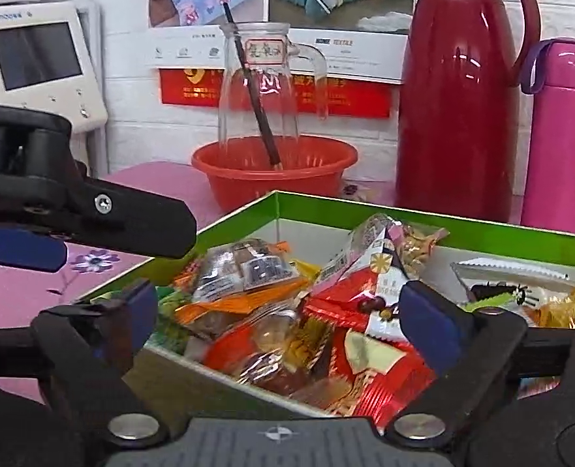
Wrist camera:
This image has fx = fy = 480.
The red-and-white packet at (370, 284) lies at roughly 23.8 cm from the camera.
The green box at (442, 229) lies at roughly 32.9 cm from the camera.
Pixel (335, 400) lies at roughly 20.2 cm from the camera.
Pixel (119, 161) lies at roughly 80.7 cm from the camera.
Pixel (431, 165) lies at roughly 48.9 cm from the camera.
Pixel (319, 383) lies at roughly 21.6 cm from the camera.
